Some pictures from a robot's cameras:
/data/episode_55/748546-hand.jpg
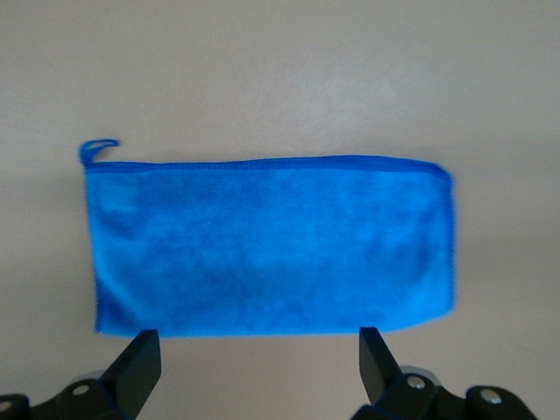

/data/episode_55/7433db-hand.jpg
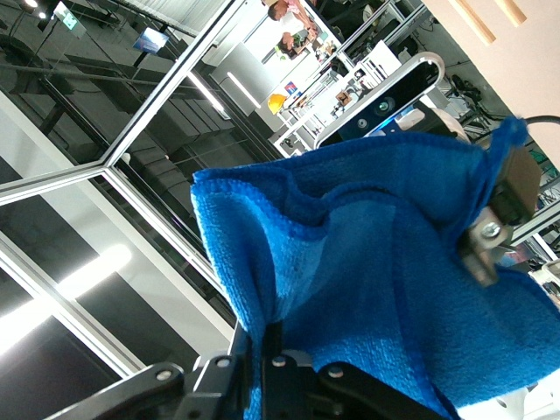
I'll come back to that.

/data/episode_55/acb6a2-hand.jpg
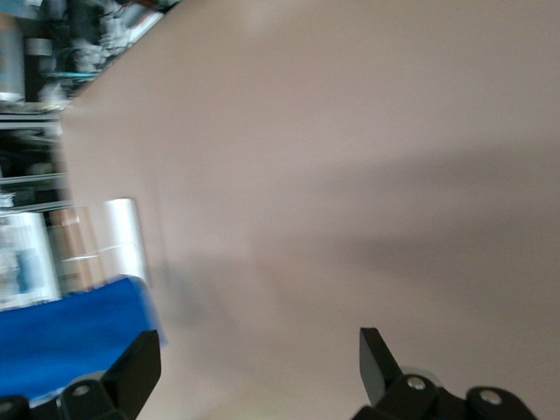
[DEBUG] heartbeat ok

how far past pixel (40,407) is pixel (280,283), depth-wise From the viewpoint, pixel (280,283) is farther than pixel (40,407) by approximately 349mm.
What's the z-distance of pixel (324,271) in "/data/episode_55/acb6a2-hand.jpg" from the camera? The depth of pixel (324,271) in "/data/episode_55/acb6a2-hand.jpg" is 397mm.
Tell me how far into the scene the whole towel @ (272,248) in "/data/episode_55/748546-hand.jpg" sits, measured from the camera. Along the camera's viewing axis, the whole towel @ (272,248) in "/data/episode_55/748546-hand.jpg" is 263mm out.
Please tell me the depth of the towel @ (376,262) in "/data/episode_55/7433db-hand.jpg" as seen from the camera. The camera sees the towel @ (376,262) in "/data/episode_55/7433db-hand.jpg" at a depth of 152mm.
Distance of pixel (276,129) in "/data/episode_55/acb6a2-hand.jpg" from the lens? The range from the camera to pixel (276,129) in "/data/episode_55/acb6a2-hand.jpg" is 408mm.
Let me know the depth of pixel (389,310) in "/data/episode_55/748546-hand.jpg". The distance from the camera to pixel (389,310) in "/data/episode_55/748546-hand.jpg" is 279mm.
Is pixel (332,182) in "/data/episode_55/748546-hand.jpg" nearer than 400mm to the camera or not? yep
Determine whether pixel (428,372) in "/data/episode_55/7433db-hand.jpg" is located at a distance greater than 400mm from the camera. nope
